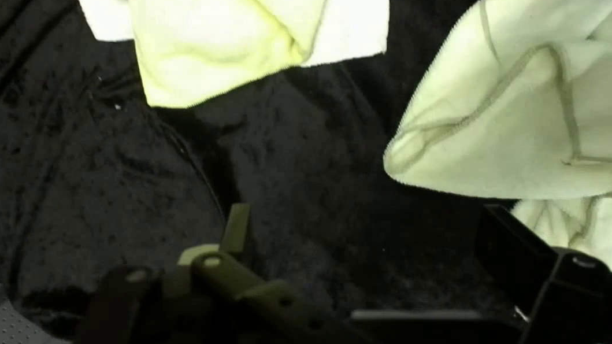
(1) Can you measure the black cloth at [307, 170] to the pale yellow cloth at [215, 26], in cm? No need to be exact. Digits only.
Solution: 14
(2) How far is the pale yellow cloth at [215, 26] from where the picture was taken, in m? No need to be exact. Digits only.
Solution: 0.34
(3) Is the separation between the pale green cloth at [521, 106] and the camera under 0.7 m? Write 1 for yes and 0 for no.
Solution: 1
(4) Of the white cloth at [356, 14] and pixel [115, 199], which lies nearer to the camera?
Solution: white cloth at [356, 14]
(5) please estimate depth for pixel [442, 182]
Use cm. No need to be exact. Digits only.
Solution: 35
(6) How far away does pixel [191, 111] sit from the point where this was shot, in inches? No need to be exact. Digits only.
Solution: 15
